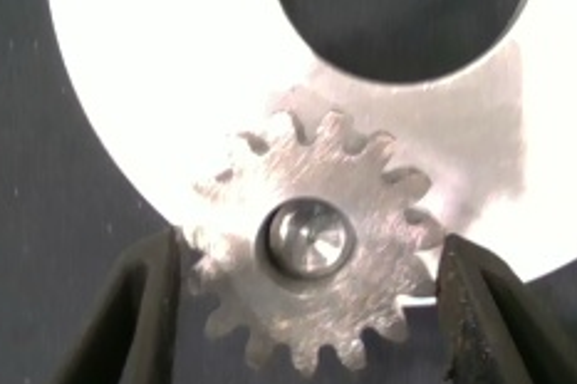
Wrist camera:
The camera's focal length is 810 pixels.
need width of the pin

1.4 cm

